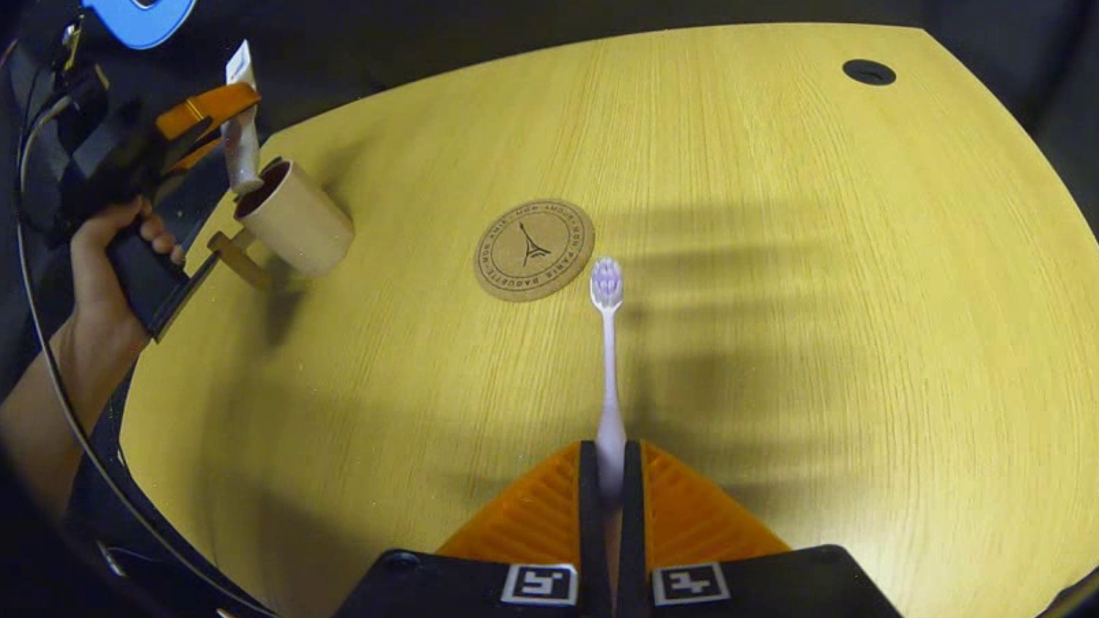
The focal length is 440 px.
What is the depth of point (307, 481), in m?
0.236
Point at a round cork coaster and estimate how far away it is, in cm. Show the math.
Pixel: (532, 248)
Opposite edges: (477, 278), (590, 222)
Size in pixels = √((590 - 477)² + (278 - 222)²) = 126 px
Real size ≈ 9.4 cm
Depth = focal length · real size / size in pixels = 440 · 9.4 / 126 = 32.8 cm
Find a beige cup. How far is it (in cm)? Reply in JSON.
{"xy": [293, 215], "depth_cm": 31.3}
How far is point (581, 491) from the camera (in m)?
0.107
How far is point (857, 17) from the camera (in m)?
0.378
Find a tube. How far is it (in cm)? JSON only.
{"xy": [239, 150], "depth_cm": 26.9}
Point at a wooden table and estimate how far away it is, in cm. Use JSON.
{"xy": [809, 302], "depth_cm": 23.3}
